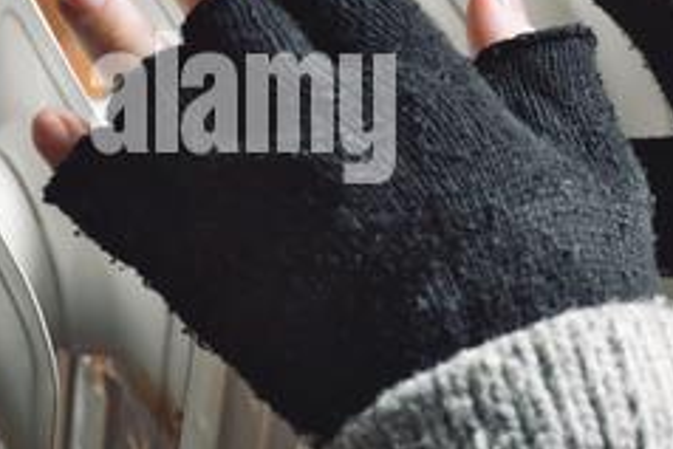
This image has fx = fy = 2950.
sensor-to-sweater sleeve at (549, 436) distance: 59.8 cm.
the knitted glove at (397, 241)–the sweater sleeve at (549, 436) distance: 5.4 cm.
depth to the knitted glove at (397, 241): 61.9 cm.
